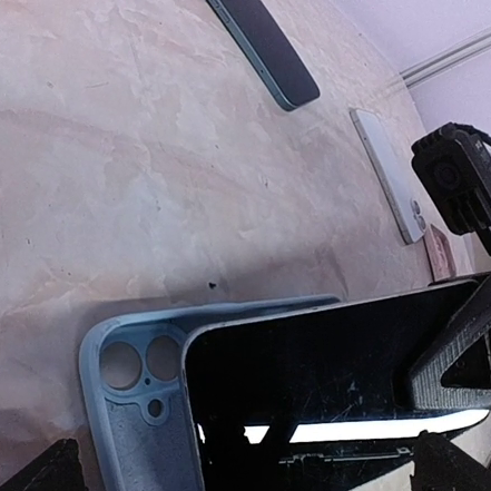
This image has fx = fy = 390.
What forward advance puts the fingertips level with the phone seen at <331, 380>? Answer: About 3.4 centimetres, forward only.
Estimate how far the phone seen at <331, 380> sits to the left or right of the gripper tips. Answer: From here, 2.9 centimetres right.
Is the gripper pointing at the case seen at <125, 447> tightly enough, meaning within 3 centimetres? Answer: Nope
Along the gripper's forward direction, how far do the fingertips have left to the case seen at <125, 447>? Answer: 1.5 centimetres.
